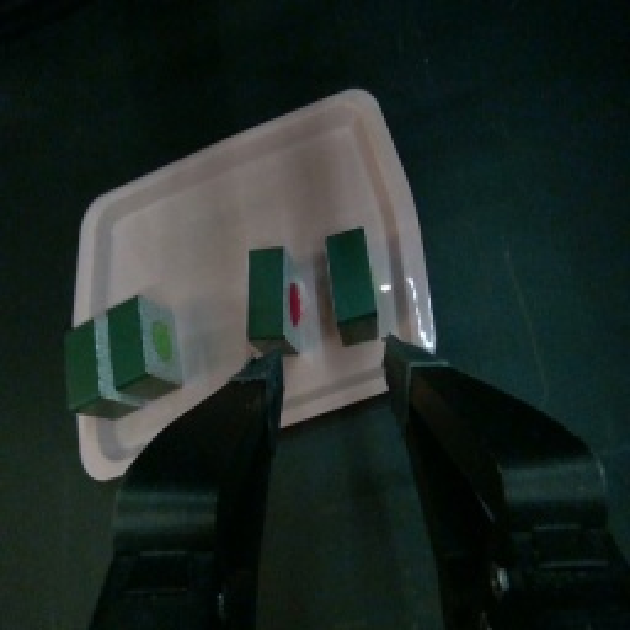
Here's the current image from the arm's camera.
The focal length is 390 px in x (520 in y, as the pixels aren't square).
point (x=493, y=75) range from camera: 253 millimeters
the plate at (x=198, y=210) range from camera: 277 millimeters
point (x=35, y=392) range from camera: 268 millimeters
